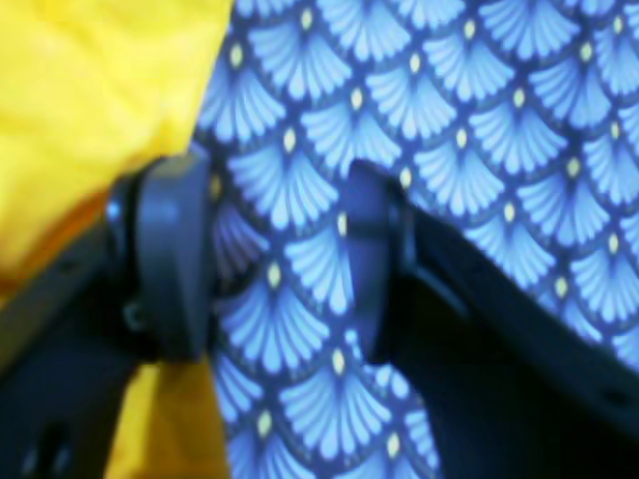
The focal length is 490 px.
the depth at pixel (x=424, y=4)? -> Around 0.162 meters.
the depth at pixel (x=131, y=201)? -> Around 0.085 meters.
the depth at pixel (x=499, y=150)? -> Around 0.164 meters.
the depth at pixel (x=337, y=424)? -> Around 0.134 meters.
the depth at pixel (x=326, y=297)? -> Around 0.137 meters.
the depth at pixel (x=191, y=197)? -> Around 0.090 meters.
